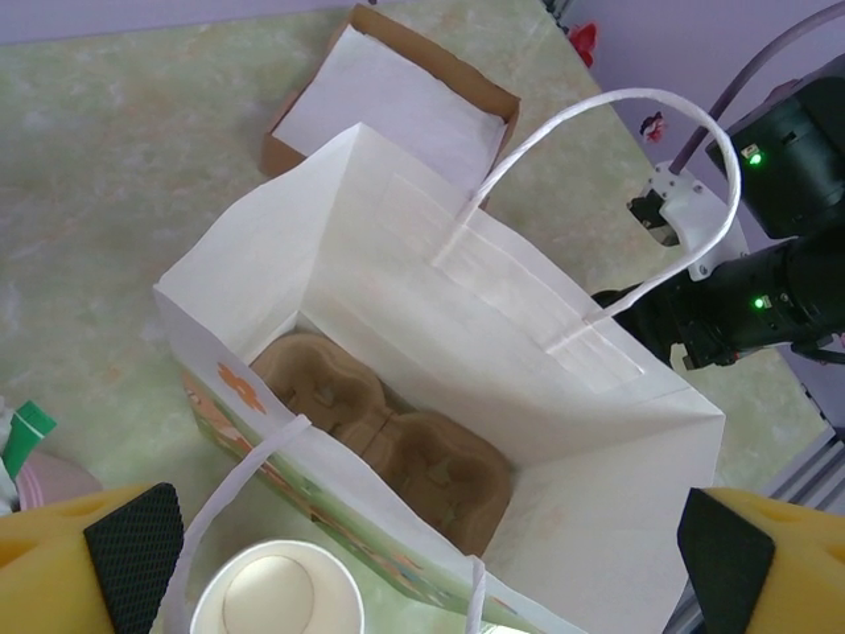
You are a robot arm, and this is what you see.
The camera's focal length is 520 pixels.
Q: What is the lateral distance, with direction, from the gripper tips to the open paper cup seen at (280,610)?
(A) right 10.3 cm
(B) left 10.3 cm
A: (B) left 10.3 cm
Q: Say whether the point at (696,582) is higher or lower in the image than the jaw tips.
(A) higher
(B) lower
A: (B) lower
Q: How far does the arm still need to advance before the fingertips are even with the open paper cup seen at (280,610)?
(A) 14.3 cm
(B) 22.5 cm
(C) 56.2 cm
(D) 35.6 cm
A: (A) 14.3 cm
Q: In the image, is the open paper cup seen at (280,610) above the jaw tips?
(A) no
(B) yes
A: (A) no
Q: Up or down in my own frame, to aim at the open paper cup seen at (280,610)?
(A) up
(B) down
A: (B) down
